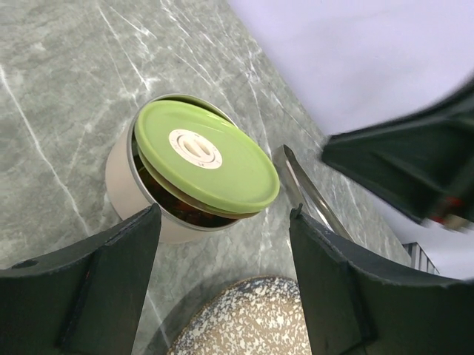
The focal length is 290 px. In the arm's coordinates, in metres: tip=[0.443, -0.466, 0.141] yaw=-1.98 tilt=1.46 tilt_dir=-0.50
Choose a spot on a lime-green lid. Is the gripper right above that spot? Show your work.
Lime-green lid: at (204, 158)
Spot straight below the gripper: (137, 261)
Error right in the image ≈ 0.006 m
Error up in the image ≈ 0.058 m
Image right, in the arm's axes = (cos(yaw), sin(yaw)) = (cos(-1.98), sin(-1.98)) = (-0.398, -0.917)
Image up, in the arm's axes = (-sin(yaw), cos(yaw)) = (0.917, -0.398)
Move = error right · image right + error up · image up = 0.006 · (-0.398, -0.917) + 0.058 · (0.917, -0.398) = (0.051, -0.029) m
Goal = tip + move = (0.443, -0.466) + (0.051, -0.029) = (0.494, -0.495) m
Length of the move = √(0.051² + (-0.029)²) = 0.059 m
Lined up (within 0.02 m)? 0.059 ≥ 0.02, so no
